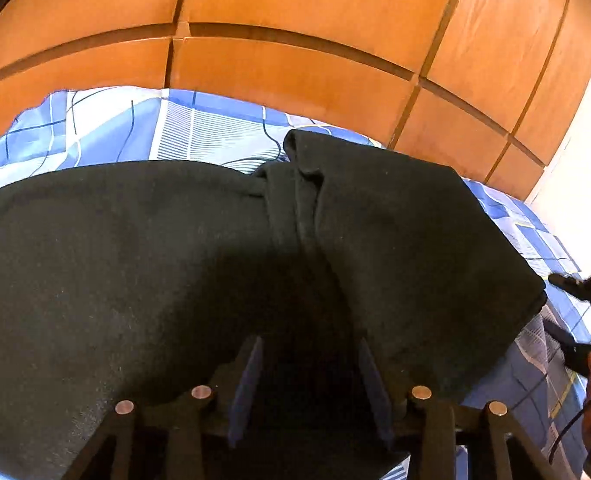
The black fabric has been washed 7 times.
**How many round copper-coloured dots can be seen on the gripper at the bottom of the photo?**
Four dots

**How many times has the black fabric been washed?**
The black fabric has been washed 7 times.

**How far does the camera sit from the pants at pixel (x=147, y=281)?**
5.4in

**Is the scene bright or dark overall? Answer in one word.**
Bright

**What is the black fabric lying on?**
The black fabric is lying on a blue and white plaid sheet.

